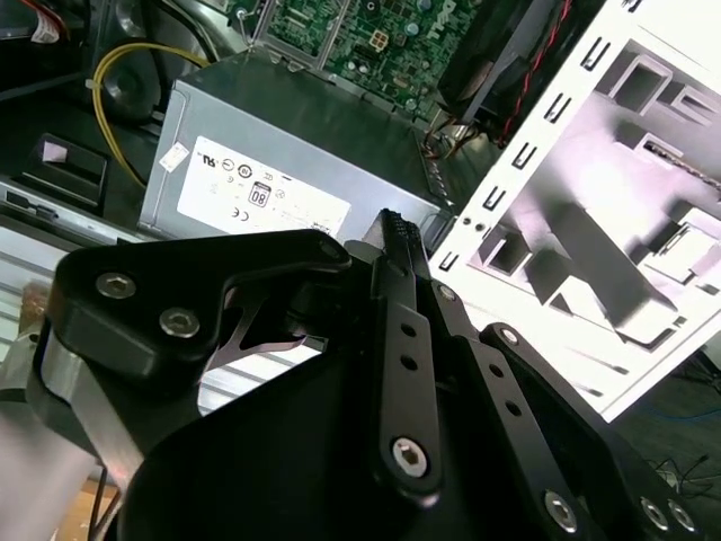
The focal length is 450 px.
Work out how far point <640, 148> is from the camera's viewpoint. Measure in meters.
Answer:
It's roughly 0.324 m from the lens.
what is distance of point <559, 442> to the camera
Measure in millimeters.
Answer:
That's 93 mm.
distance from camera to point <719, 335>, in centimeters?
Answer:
It's roughly 132.7 cm from the lens.
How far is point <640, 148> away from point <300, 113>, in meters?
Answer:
Around 0.254 m.
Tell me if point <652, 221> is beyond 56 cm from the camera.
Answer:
No
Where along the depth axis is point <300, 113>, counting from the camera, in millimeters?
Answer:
It's about 231 mm away.
